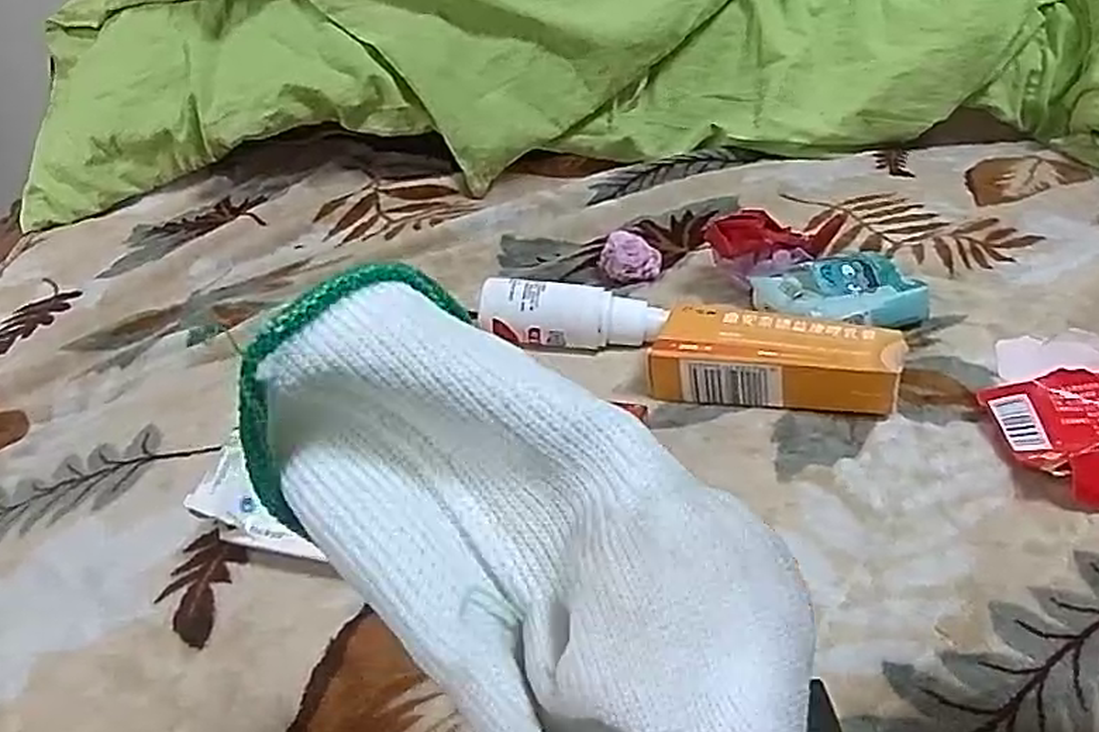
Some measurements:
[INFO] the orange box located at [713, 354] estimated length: 10.5 cm
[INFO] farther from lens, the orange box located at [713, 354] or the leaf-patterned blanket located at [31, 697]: the orange box
